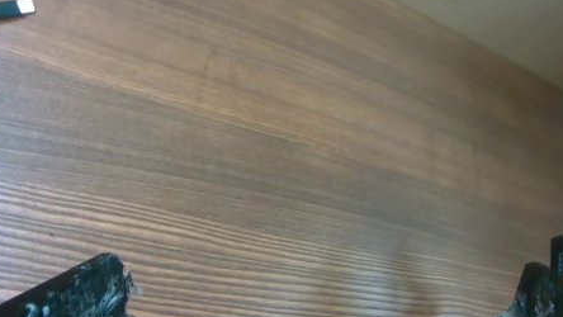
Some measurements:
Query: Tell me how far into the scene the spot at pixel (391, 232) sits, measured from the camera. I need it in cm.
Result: roughly 53.9cm
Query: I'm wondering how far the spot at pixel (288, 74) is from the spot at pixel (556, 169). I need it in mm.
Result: roughly 622mm
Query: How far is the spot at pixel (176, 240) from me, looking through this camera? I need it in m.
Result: roughly 0.419m
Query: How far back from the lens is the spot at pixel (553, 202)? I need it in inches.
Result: roughly 29.4in
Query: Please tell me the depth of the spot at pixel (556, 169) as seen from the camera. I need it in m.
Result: roughly 0.798m
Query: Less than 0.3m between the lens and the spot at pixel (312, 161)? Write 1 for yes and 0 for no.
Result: 0
